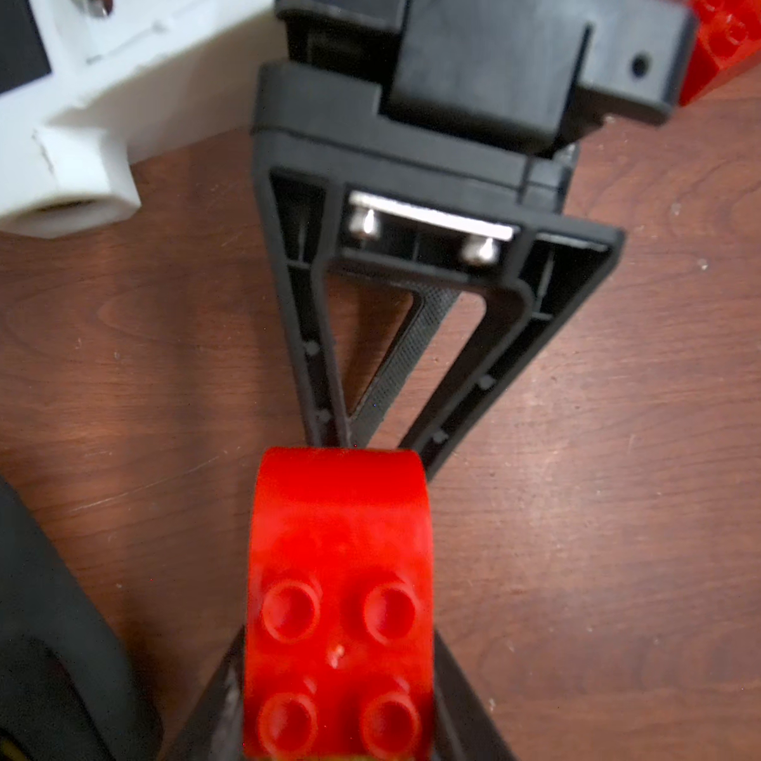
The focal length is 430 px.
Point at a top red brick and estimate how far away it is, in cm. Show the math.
Location: (337, 560)
Edges: (248, 603), (433, 606)
Size in the image = √((433 - 248)² + (606 - 603)²) = 185 px
Real size ≈ 3.1 cm
Depth = focal length · real size / size in the image = 430 · 3.1 / 185 = 7.2 cm
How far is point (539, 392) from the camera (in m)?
0.175
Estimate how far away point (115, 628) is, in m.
0.162
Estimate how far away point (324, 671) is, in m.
0.069
